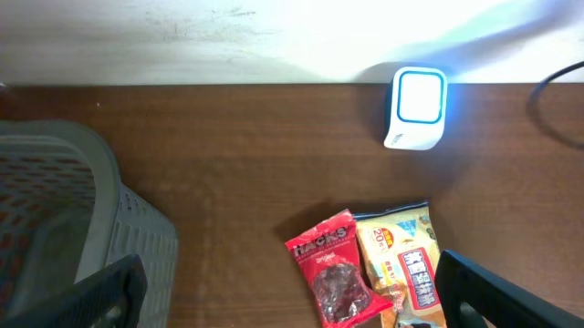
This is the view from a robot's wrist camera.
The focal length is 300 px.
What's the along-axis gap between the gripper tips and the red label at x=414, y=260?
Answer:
~27.0 centimeters
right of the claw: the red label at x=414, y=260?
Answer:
yes
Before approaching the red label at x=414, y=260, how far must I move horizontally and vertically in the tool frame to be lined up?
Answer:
right by 18.6 centimeters, down by 25.7 centimeters
